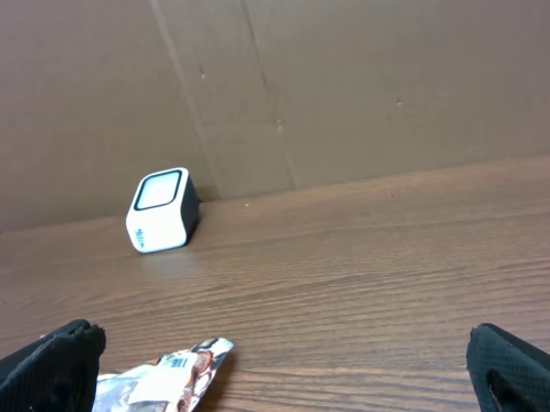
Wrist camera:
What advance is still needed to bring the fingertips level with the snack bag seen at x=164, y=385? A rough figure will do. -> 13 cm ahead.
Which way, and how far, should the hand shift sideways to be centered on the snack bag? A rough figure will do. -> About 10 cm left.
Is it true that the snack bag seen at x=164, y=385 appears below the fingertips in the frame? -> Yes.
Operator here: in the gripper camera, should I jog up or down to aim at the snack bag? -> Down, in the image.
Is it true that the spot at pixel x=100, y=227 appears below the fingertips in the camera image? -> No.
